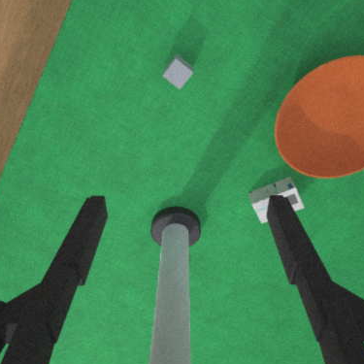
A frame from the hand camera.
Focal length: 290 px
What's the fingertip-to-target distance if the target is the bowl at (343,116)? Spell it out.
Thirty-eight centimetres.
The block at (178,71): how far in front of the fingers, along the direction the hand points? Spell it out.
Twenty-six centimetres.
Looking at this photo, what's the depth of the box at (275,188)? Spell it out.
Forty-eight centimetres.
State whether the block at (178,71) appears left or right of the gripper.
Left.
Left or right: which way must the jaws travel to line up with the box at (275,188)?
Right.
